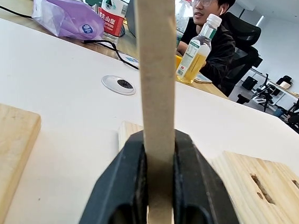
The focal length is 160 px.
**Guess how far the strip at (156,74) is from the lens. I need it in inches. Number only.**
2.3

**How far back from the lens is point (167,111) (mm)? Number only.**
61

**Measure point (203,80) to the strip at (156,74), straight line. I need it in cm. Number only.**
67.2

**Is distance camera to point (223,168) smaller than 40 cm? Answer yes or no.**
Yes.

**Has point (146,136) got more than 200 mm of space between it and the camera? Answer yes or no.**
No.

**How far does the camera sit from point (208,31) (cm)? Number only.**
50.9

